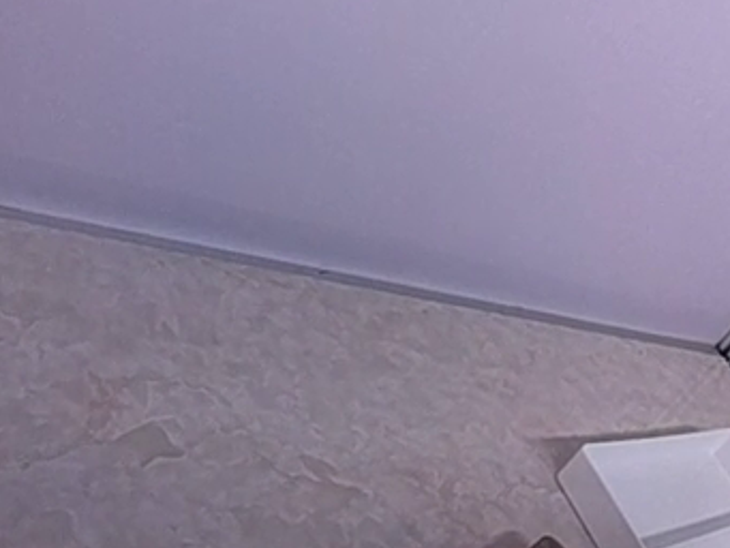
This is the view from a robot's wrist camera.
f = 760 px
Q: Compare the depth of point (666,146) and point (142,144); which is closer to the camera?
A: point (142,144)
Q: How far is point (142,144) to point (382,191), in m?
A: 0.210
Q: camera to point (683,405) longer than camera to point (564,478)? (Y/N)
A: Y
